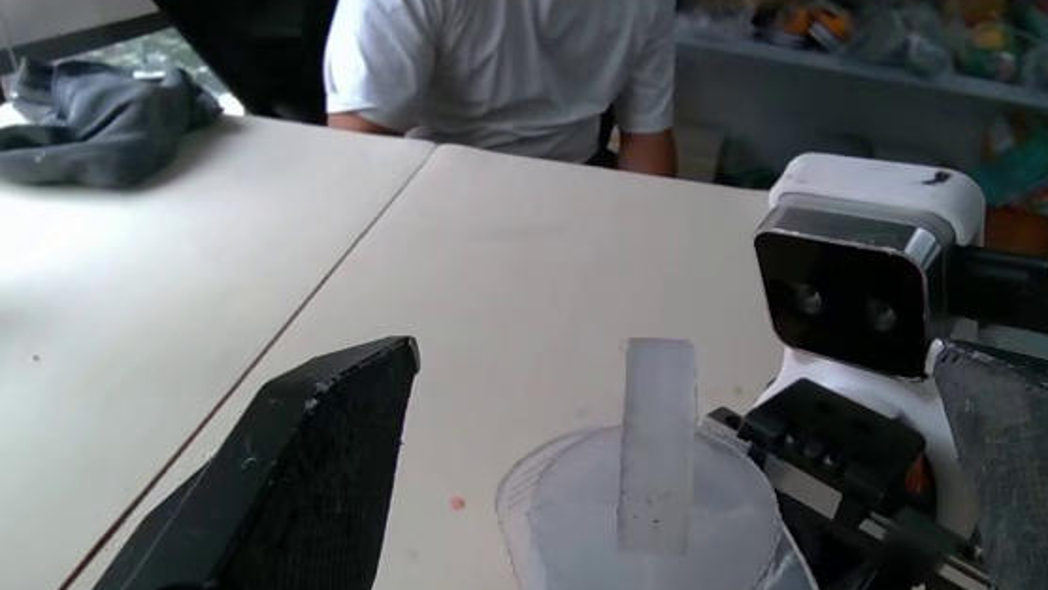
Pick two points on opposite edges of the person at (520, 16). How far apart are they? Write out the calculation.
Real size ≈ 46.4 cm
Edges: (334, 16), (673, 16)
Apparent size = 673 − 334 = 339 px
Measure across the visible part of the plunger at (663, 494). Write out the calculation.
Real size ≈ 1.0 cm
Edges: (620, 492), (692, 496)
Apparent size = √((692 − 620)² + (496 − 492)²) = 72 px
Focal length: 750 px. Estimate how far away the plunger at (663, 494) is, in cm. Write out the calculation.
Distance from the camera = focal length × real size ÷ apparent size = 750 × 1.0 ÷ 72 = 10.4 cm
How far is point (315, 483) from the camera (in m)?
0.071
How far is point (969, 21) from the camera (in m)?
1.427
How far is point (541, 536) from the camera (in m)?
0.115
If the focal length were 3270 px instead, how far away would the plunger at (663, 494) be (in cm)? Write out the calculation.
Distance from the camera = focal length × real size ÷ apparent size = 3270 × 1.0 ÷ 72 = 45.4 cm
